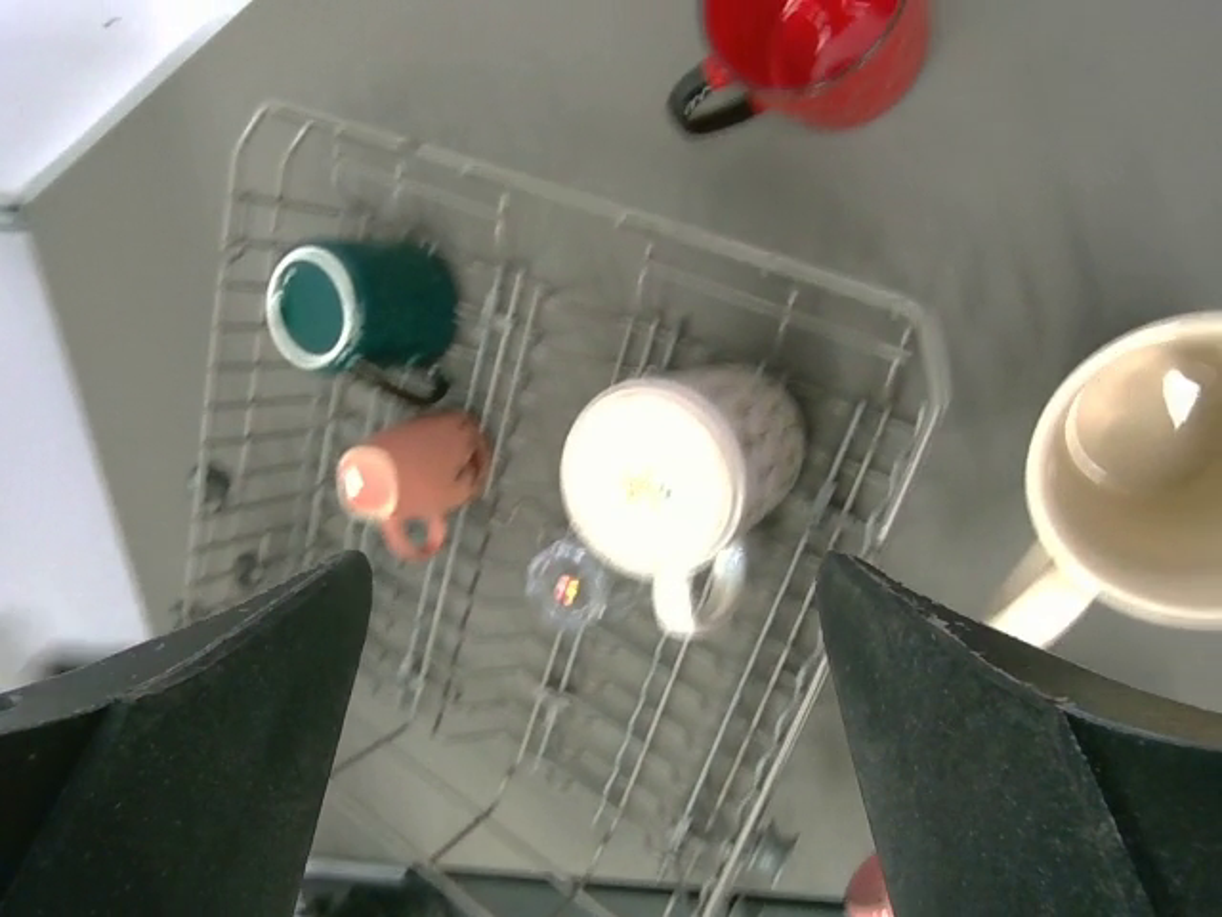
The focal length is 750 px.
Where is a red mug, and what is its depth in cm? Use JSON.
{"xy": [821, 48], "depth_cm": 37.6}
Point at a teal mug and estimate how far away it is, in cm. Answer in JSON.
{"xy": [363, 306], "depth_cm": 44.3}
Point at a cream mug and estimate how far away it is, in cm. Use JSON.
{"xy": [1137, 469], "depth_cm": 33.9}
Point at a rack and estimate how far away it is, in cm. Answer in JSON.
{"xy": [917, 411], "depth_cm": 38.5}
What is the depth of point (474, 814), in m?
0.592
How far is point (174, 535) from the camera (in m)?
0.731
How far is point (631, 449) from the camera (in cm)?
32.6
